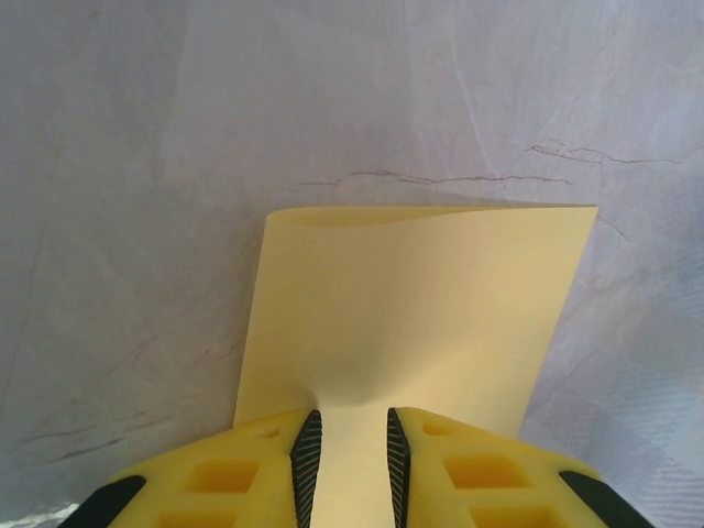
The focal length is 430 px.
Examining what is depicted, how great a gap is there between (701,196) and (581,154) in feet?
0.265

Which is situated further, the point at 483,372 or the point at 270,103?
the point at 483,372

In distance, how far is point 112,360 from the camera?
2.55 inches

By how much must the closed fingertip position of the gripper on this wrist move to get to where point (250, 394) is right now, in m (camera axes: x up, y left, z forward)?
(0.011, 0.019, -0.012)

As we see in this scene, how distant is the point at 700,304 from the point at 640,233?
0.296ft

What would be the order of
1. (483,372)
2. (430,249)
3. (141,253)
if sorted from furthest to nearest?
(483,372) → (430,249) → (141,253)

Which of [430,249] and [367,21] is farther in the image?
[430,249]

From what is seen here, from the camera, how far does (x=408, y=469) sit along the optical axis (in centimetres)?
7.1

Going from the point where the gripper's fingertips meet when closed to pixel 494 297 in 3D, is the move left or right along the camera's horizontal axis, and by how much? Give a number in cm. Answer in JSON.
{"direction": "right", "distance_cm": 3.7}

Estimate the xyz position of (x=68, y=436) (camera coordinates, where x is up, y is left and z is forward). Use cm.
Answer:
(-2.6, 4.3, 6.6)

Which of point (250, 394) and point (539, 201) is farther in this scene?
point (539, 201)

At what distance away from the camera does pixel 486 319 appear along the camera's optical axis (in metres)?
0.113

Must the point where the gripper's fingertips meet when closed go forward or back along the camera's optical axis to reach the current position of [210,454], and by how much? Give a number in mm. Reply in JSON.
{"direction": "back", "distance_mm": 24}

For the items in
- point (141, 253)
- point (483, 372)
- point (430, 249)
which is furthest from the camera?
point (483, 372)

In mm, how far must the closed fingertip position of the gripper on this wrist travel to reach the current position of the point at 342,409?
6

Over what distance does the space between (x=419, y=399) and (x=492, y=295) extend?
3.3 centimetres

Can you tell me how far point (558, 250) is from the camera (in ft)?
0.383

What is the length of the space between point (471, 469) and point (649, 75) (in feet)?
0.346

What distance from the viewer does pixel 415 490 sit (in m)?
0.065

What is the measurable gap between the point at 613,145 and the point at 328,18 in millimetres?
87

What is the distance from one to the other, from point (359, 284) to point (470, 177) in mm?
32

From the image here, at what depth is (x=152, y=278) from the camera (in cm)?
6.3

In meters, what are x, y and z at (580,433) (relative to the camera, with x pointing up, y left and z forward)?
(-0.070, -0.097, 0.177)

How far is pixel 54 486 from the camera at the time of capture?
6.8 cm

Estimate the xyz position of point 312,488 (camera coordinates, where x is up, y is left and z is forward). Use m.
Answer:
(-0.048, 0.007, 0.092)

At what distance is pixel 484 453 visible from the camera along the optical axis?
6.8 cm

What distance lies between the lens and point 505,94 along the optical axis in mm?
85
